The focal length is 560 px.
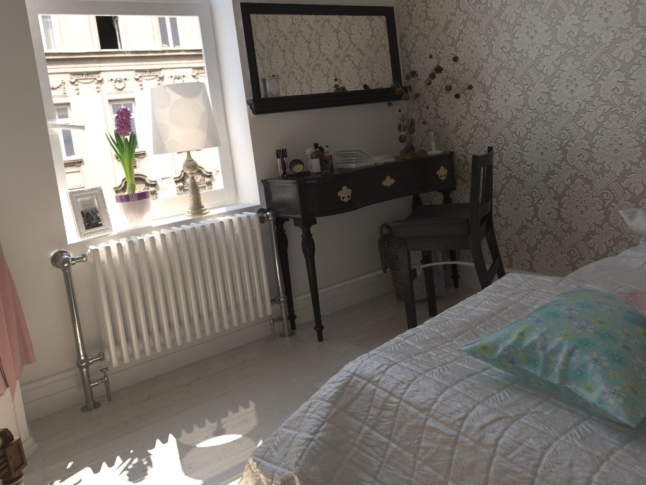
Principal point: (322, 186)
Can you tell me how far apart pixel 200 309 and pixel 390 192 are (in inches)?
44.7

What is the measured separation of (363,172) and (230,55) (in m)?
0.94

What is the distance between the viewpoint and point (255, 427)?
2.04 m

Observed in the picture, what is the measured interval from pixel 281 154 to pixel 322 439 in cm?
196

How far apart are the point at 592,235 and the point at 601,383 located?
1.92 metres

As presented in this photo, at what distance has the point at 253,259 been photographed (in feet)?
8.96

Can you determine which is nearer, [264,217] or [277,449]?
[277,449]

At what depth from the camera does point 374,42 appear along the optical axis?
132 inches

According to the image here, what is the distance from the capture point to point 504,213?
9.99ft

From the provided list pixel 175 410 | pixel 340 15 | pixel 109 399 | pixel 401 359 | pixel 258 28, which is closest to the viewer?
pixel 401 359

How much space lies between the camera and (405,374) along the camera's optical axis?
1.20 metres

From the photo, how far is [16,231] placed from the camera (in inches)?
90.0

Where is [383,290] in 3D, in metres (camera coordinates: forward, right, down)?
(3.41, 0.37, 0.64)

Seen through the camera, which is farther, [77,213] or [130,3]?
[130,3]

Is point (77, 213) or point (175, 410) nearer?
point (175, 410)

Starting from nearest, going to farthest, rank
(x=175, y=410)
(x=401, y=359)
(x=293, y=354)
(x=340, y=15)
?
1. (x=401, y=359)
2. (x=175, y=410)
3. (x=293, y=354)
4. (x=340, y=15)

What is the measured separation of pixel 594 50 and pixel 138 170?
2243 millimetres

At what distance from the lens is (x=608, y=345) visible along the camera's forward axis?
97 centimetres

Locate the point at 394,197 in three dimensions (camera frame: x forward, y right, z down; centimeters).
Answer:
(297, 38, 6)

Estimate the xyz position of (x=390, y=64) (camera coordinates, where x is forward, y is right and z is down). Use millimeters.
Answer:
(3437, 415, -754)

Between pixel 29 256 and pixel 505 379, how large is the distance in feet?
6.53

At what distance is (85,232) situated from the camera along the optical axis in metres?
2.47

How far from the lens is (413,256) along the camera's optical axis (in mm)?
3089
